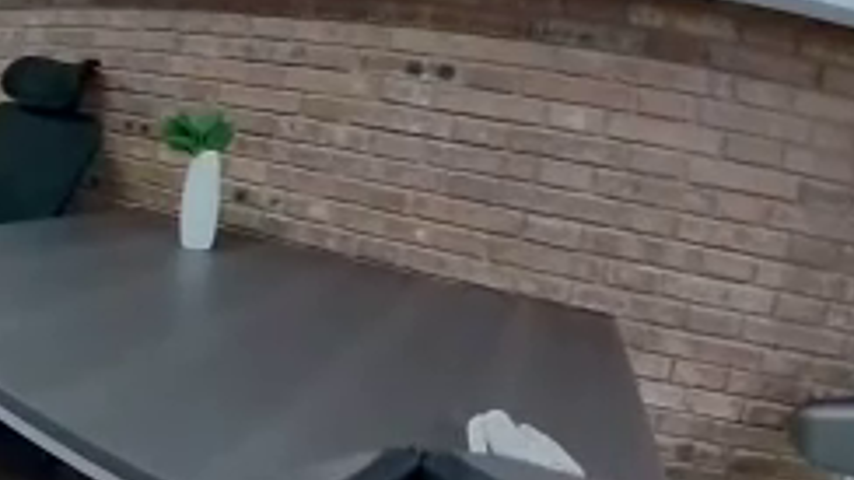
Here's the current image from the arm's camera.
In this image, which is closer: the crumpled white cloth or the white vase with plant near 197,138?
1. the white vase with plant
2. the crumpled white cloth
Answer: 2.
